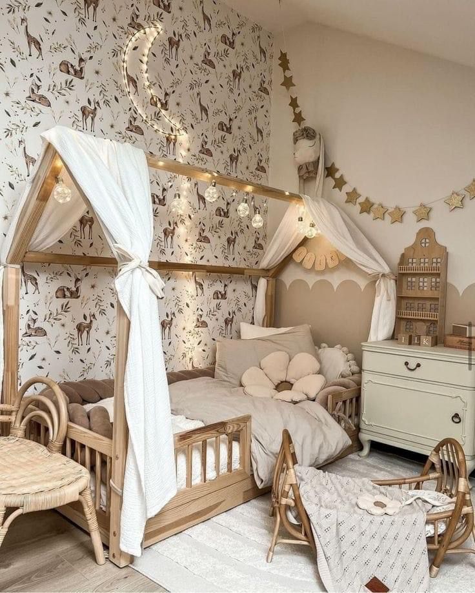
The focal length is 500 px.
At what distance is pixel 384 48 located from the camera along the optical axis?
4.15m

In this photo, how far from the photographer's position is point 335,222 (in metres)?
4.07

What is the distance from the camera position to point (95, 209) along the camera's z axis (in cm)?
228

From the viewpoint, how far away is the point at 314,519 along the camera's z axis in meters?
2.23

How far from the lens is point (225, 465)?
113 inches

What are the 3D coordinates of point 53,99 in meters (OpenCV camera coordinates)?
(-1.23, -1.31, 3.37)

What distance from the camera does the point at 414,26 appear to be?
9.66 feet

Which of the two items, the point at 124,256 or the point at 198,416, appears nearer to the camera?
the point at 124,256

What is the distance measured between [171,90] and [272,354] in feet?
7.58

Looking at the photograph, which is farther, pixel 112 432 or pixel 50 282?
pixel 50 282

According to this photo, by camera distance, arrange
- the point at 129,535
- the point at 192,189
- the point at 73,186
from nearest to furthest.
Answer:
the point at 129,535 → the point at 73,186 → the point at 192,189

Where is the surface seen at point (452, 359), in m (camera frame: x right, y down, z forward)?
(1.40, 0.41, 3.27)

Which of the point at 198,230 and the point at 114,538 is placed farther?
the point at 198,230

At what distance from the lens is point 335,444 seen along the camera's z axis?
3258 mm

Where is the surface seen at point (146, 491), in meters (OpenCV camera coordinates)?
(-0.41, 0.87, 2.24)

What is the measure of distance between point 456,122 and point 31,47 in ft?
9.89

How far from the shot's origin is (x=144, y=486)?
2221 mm

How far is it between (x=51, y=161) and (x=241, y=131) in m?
2.64

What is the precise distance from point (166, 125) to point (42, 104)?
3.47 feet

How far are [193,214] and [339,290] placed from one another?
1444mm

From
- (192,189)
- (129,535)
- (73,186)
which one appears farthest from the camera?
(192,189)

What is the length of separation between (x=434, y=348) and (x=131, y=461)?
2.25 metres

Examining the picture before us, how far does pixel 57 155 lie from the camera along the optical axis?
2424 millimetres
